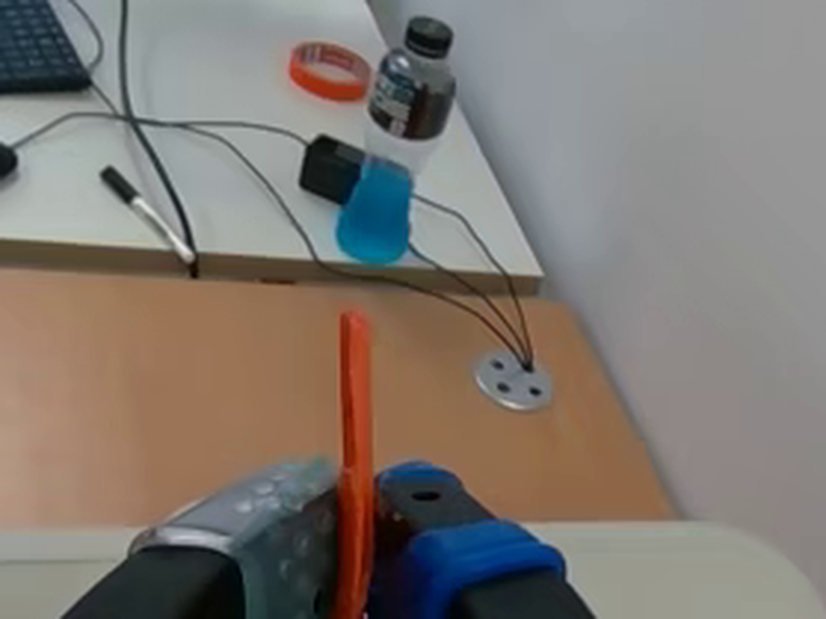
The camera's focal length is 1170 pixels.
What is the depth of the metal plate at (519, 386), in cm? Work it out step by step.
True size ≈ 7.0 cm
Opposite edges: (478, 368), (552, 398)
Apparent size = √((552 - 478)² + (398 - 368)²) = 80 px
Depth = focal length · true size / apparent size = 1170 · 7.0 / 80 = 102.4 cm
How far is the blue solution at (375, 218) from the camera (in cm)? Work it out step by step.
True size ≈ 9.2 cm
Opposite edges: (367, 263), (387, 161)
Apparent size = √((387 - 367)² + (263 - 161)²) = 104 px
Depth = focal length · true size / apparent size = 1170 · 9.2 / 104 = 103.5 cm
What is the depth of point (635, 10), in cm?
101.3
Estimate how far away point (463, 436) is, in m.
0.95
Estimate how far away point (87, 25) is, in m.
1.18
